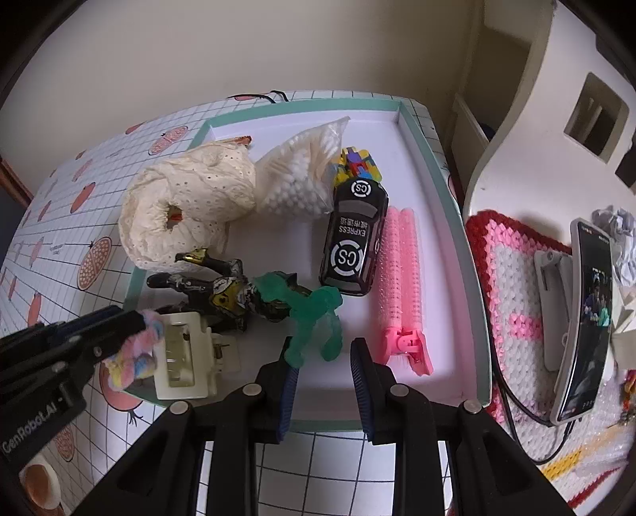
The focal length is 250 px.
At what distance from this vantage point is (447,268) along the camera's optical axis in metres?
0.15

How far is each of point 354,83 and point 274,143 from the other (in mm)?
254

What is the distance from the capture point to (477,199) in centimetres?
17.5

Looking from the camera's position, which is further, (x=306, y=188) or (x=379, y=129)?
(x=379, y=129)

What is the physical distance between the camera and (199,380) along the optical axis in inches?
4.50

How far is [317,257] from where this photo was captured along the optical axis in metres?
0.17

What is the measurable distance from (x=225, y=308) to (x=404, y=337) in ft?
0.32

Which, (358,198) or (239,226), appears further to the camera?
(239,226)

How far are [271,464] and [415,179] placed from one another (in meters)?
0.25

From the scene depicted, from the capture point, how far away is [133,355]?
0.312ft

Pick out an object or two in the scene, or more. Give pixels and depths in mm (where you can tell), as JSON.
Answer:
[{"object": "teal-rimmed white tray", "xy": [437, 166], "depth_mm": 161}, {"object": "white shelf", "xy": [549, 118]}, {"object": "black toy car", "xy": [354, 237], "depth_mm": 128}, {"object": "pastel scrunchie", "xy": [131, 357], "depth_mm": 94}, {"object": "pink hair roller", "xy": [398, 277], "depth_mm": 133}, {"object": "stand", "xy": [554, 317]}]

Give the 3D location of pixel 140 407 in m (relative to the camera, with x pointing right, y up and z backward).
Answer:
(-0.138, -0.097, -0.129)

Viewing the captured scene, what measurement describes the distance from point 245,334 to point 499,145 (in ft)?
0.74

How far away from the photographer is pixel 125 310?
0.432 ft

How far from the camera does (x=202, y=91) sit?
345 millimetres

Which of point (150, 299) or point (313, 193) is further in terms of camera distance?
point (150, 299)

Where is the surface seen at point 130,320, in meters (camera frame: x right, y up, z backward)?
(-0.103, -0.022, -0.100)

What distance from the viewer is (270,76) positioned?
0.33 meters
